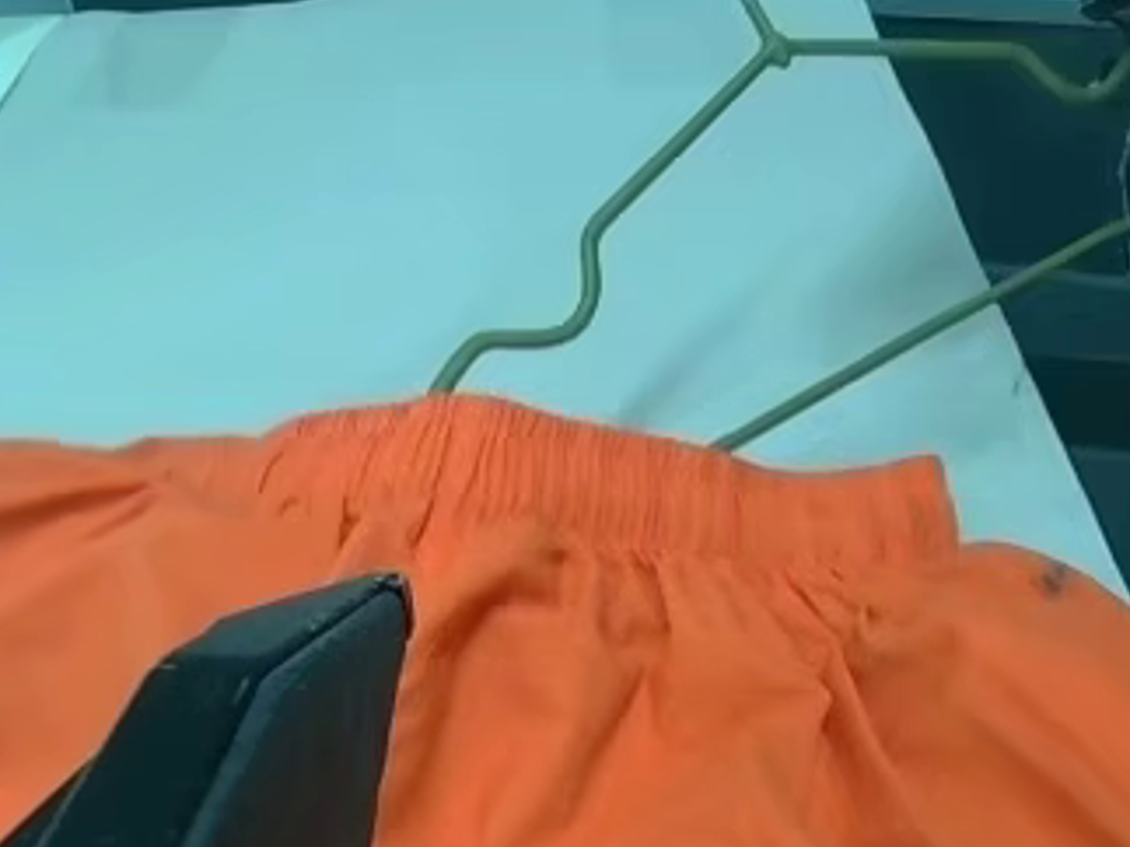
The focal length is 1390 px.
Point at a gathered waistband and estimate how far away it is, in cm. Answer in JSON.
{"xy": [456, 460], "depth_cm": 35.5}
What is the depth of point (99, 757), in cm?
7.3
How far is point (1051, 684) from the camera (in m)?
0.286
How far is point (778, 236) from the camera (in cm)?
49.7
